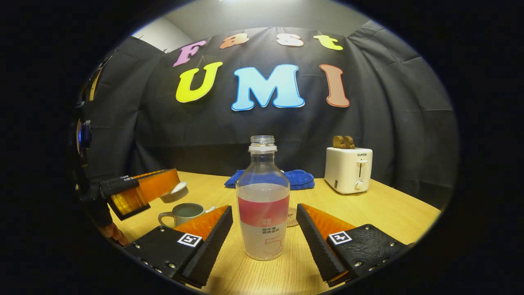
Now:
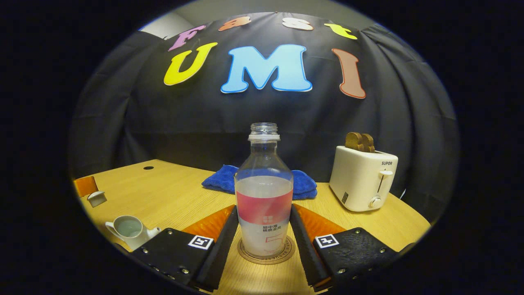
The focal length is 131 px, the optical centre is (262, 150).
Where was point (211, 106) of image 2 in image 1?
[224, 122]
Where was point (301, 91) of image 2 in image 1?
[296, 107]
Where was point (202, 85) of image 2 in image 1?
[214, 102]
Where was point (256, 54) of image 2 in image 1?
[258, 75]
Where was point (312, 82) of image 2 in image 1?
[304, 98]
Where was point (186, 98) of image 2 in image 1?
[199, 114]
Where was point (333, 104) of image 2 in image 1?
[322, 114]
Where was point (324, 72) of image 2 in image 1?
[313, 88]
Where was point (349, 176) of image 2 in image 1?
[337, 168]
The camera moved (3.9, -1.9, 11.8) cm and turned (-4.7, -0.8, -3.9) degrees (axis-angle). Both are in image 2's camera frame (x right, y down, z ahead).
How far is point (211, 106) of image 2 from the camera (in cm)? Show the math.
Match in image 1: (224, 122)
Lens distortion: too large to triangulate
Depth ≈ 45.0 cm
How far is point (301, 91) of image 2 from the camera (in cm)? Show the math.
Match in image 1: (296, 107)
Lens distortion: too large to triangulate
Depth ≈ 40.1 cm
